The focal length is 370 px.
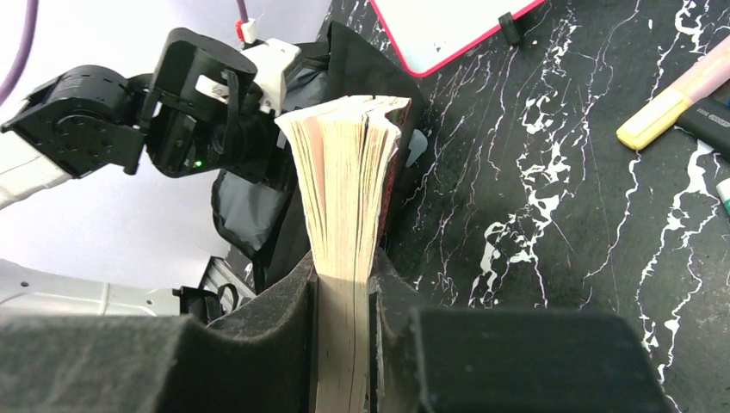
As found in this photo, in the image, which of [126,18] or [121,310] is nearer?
[121,310]

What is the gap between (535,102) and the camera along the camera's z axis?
367 millimetres

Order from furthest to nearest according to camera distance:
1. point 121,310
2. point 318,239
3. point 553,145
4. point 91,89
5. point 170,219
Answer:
point 170,219 → point 121,310 → point 553,145 → point 91,89 → point 318,239

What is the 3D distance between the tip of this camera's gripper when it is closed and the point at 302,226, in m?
0.250

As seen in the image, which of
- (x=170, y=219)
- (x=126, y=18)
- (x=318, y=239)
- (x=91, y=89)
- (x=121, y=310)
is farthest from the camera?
(x=170, y=219)

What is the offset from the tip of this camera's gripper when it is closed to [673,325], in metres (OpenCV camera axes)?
(0.207, 0.057, 0.090)

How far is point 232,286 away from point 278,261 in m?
0.320

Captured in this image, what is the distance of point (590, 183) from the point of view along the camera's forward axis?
0.998 ft

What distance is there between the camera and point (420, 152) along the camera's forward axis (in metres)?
0.457

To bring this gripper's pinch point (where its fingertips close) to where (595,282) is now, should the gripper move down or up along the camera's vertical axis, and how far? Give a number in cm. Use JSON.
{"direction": "down", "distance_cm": 3.7}

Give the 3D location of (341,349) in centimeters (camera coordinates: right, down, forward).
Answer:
(-0.8, 4.3, 11.5)

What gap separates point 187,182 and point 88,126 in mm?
509

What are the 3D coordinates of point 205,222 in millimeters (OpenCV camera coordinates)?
(-343, 26, 797)

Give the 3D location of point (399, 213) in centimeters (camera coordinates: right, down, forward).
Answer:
(4.0, 0.4, 45.2)

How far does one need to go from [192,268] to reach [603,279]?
2.501ft

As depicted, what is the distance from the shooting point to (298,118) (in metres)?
0.107

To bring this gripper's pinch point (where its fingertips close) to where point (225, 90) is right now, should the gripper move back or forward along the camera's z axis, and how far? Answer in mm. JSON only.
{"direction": "forward", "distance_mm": 155}

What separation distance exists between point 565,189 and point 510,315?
0.325m

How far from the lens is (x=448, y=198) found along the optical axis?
0.406 metres

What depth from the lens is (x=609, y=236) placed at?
28.2 centimetres

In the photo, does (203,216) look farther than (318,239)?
Yes

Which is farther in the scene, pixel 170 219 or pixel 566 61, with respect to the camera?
pixel 170 219

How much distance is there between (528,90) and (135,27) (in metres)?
0.672

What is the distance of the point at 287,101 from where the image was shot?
54.1 cm

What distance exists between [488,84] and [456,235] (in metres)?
0.176

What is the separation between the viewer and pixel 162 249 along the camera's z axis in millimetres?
755

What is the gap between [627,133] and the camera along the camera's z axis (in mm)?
283
